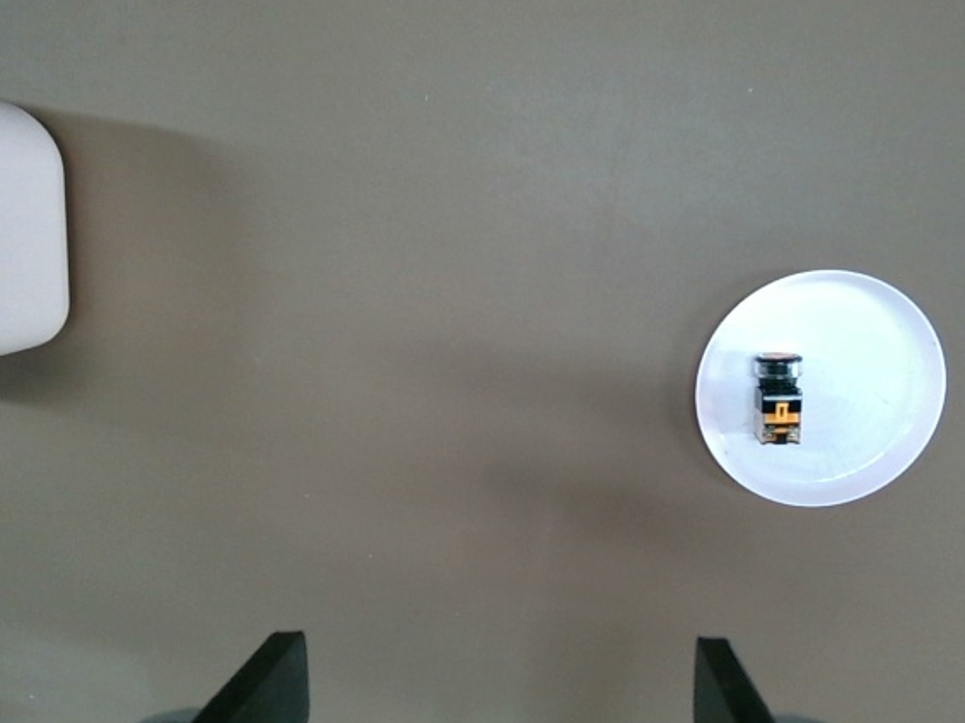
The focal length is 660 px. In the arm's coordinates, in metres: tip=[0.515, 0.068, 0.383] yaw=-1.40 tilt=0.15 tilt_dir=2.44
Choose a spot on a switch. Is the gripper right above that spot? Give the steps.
Switch: pixel (781, 395)
Where the gripper would land: (589, 384)
Gap right in the image ≈ 0.144 m
Gap up in the image ≈ 0.000 m
Image right, in the arm's axes = (cos(yaw), sin(yaw)) = (cos(-1.40), sin(-1.40)) = (0.170, -0.985)
Image up, in the arm's axes = (-sin(yaw), cos(yaw)) = (0.985, 0.170)
Move = gap right · image right + gap up · image up = 0.144 · (0.170, -0.985) + 0.000 · (0.985, 0.170) = (0.024, -0.142) m
Goal = tip + move = (0.515, 0.068) + (0.024, -0.142) = (0.539, -0.074) m
Distance to move = √(0.024² + (-0.142)²) = 0.144 m
Lined up (within 0.02 m)? 0.144 ≥ 0.02, so no
